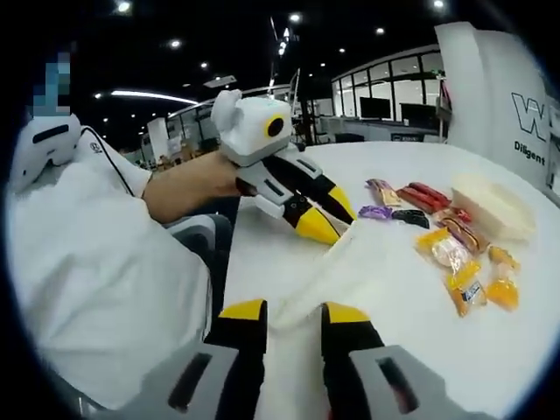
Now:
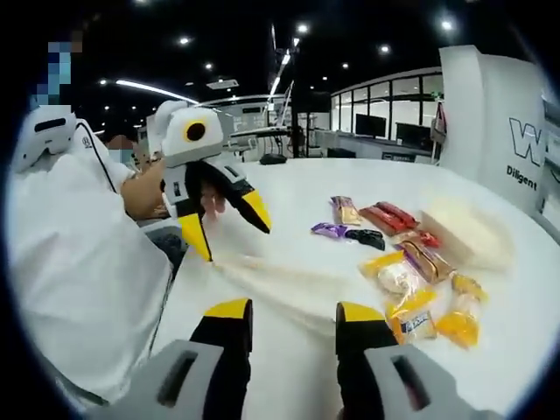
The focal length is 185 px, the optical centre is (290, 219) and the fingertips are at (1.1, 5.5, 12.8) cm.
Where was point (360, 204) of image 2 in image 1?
[394, 185]
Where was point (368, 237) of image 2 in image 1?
[413, 217]
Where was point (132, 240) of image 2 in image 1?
[162, 246]
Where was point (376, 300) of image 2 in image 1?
[433, 275]
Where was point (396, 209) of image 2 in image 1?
[428, 189]
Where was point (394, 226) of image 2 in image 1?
[432, 204]
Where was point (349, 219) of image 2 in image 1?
[390, 200]
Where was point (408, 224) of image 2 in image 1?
[443, 202]
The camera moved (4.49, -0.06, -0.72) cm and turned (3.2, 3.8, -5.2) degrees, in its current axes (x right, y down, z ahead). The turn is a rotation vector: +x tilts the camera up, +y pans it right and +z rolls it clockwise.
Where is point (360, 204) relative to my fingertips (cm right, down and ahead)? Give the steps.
In image 1: (394, 185)
Lens distortion: too large to triangulate
Depth by eye ~ 31.5 cm
Right of the camera ~ 12.7 cm
Down from the camera ~ -2.8 cm
Offset = (right, down, depth) - fingertips = (12.7, -2.8, 31.5) - (1.1, 5.5, 12.8) = (11.6, -8.3, 18.7) cm
Between the fingers? no
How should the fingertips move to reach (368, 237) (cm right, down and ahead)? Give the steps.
In image 1: (413, 217)
Lens distortion: too large to triangulate
Depth by eye ~ 20.9 cm
Right of the camera ~ 9.5 cm
Down from the camera ~ 2.1 cm
Offset = (right, down, depth) - fingertips = (9.5, 2.1, 20.9) - (1.1, 5.5, 12.8) = (8.4, -3.4, 8.1) cm
Between the fingers? no
